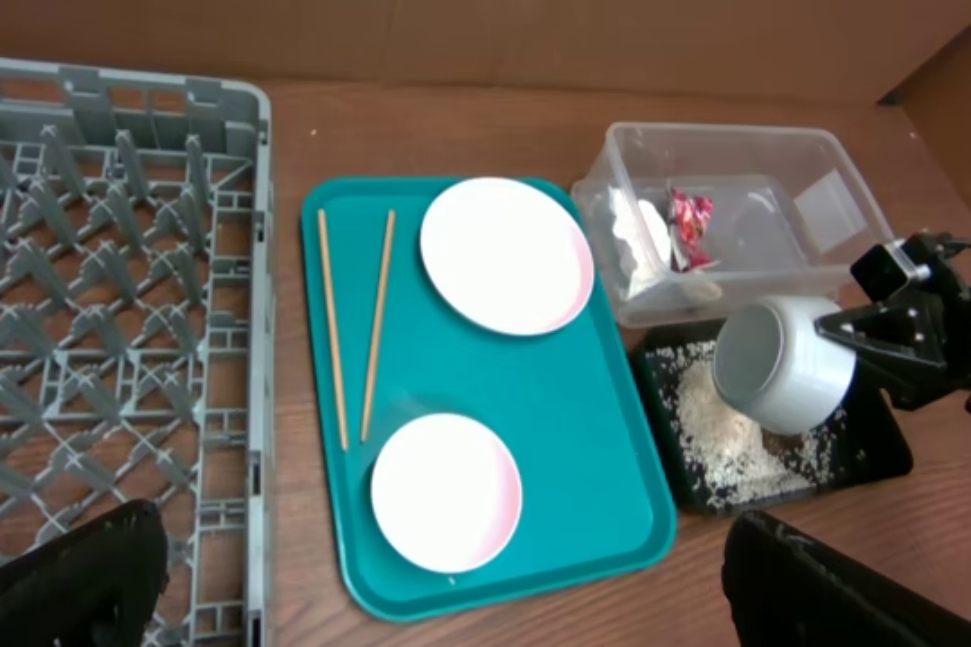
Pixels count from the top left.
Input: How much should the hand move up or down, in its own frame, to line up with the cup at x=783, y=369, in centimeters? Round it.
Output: Move the gripper 15 cm down.
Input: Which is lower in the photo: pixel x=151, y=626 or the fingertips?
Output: Pixel x=151, y=626 is lower in the photo.
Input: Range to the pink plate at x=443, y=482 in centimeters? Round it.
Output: About 48 cm from the camera.
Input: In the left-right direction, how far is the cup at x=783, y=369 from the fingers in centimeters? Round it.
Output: Maybe 25 cm to the right.
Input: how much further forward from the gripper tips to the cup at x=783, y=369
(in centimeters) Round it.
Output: 30 cm or so.
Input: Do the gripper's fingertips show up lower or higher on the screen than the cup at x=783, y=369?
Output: The gripper's fingertips are lower in the image.
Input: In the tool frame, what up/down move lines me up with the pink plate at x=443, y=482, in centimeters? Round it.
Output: It's 25 cm down in the gripper's frame.
